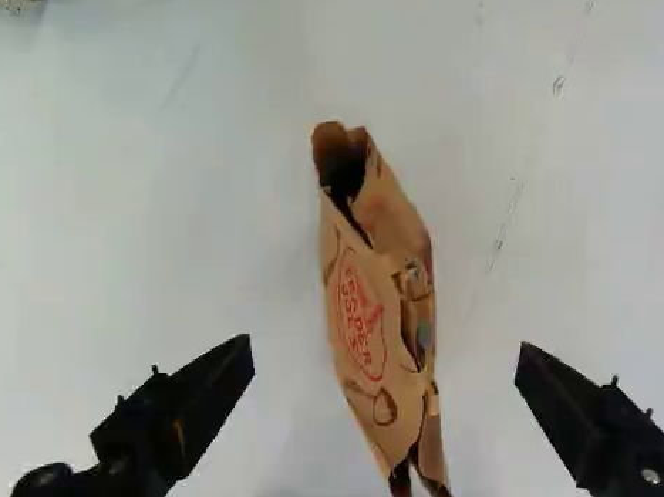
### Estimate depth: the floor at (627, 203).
0.56 metres

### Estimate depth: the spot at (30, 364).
0.74 metres

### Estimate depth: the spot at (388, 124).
0.63 metres

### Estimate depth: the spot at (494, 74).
0.60 metres

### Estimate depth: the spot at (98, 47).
0.72 metres

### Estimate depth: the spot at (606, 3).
0.57 metres

